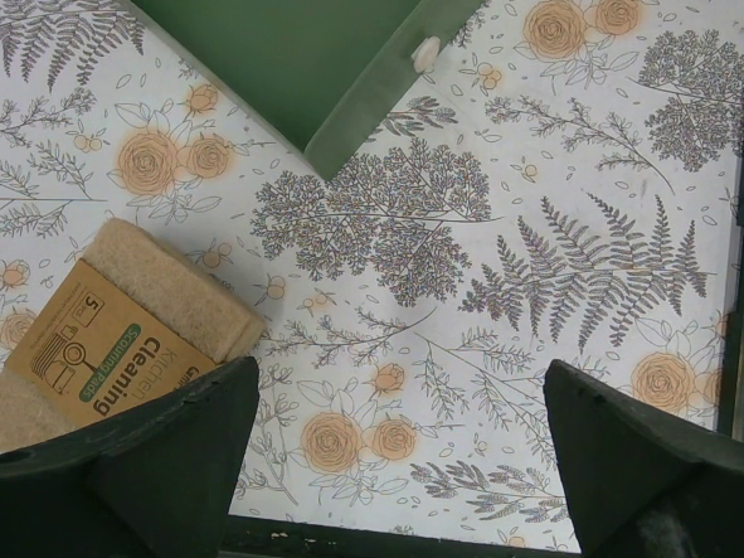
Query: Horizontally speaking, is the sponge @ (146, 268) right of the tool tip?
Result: No
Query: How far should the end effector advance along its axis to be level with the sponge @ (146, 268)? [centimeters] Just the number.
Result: 10.8
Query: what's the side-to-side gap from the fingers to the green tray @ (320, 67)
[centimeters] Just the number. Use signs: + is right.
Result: -5.5
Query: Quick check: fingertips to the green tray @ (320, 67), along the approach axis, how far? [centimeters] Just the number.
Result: 24.2
